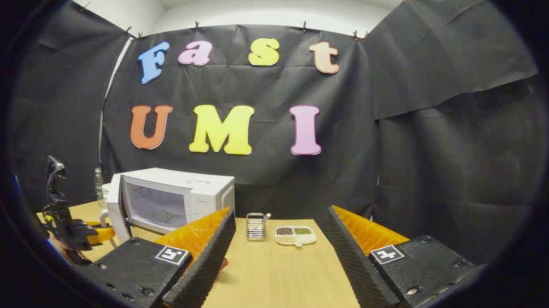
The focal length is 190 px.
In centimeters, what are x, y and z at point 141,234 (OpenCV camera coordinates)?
(-50.9, 37.4, 49.1)

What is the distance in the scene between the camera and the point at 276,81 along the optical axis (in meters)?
1.02

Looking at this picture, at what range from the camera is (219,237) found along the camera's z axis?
10.5 cm

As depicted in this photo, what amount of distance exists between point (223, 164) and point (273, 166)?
0.28 metres

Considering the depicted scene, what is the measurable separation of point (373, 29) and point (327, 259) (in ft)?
5.00

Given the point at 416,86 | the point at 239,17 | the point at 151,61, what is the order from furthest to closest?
1. the point at 239,17
2. the point at 151,61
3. the point at 416,86

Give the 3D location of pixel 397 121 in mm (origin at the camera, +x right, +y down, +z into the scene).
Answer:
(647, -181, 773)

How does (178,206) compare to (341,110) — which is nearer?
(178,206)

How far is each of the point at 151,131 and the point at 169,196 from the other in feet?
1.58

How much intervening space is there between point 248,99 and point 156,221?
0.87m

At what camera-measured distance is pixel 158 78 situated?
2.896 ft

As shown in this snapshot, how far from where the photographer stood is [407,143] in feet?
2.31

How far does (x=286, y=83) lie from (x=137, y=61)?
106.4cm

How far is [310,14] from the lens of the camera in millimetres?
1082

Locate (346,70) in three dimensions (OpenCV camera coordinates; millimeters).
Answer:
(470, -598, 980)

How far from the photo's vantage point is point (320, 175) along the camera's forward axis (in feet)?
3.26

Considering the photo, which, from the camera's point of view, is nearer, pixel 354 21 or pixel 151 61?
pixel 151 61

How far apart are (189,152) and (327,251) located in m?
0.89

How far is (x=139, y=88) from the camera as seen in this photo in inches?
33.19

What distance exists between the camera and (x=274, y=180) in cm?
98.8

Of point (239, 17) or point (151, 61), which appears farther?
point (239, 17)

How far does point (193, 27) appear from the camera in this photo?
89.3cm

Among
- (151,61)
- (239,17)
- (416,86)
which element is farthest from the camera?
(239,17)
